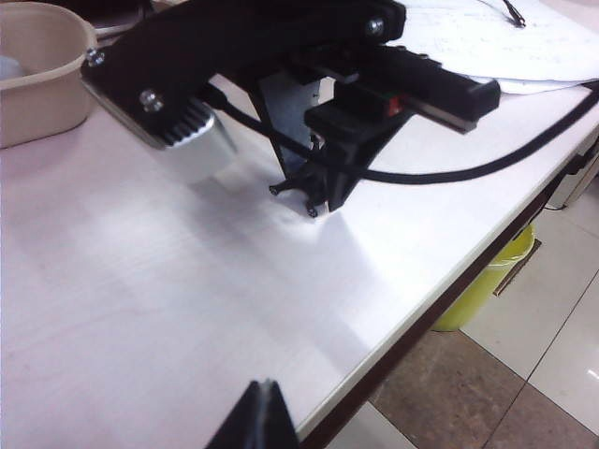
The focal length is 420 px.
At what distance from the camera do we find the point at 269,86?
0.649 feet

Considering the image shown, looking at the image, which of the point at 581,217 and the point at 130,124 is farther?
the point at 581,217

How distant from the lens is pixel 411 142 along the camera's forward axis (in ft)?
0.993

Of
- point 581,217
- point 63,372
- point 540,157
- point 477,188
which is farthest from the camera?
point 581,217

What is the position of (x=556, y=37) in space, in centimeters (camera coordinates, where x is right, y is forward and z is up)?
(26.2, 44.8, 19.8)

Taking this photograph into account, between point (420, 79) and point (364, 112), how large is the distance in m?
0.025

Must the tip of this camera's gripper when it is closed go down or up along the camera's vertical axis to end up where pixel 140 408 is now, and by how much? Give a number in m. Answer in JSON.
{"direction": "down", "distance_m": 0.034}

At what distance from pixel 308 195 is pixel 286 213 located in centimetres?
1.7

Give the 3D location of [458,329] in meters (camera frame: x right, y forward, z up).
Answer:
(0.369, 1.045, -0.255)

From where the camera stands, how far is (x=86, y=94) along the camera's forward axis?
27.6 cm

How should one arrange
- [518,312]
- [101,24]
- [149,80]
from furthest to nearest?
1. [518,312]
2. [101,24]
3. [149,80]

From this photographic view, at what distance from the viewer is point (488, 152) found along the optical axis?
303 mm

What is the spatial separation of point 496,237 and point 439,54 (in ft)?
0.706

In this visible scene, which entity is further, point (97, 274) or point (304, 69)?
point (97, 274)

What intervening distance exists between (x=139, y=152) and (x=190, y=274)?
104mm

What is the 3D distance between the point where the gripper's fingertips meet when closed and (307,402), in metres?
0.088

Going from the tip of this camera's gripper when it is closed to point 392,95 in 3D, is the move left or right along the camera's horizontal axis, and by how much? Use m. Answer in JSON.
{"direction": "right", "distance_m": 0.041}

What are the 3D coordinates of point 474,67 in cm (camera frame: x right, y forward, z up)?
(15.1, 38.5, 14.2)

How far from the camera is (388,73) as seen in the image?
0.162m

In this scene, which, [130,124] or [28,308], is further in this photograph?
[28,308]

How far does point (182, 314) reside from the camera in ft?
0.647

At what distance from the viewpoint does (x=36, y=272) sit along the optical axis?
0.207m

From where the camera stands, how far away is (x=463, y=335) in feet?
3.399

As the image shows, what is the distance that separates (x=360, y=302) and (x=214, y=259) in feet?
0.255

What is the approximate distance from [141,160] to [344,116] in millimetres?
154

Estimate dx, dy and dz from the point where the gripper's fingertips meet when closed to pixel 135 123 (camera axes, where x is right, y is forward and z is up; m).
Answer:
(-0.047, 0.045, 0.071)

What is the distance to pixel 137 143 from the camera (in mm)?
278
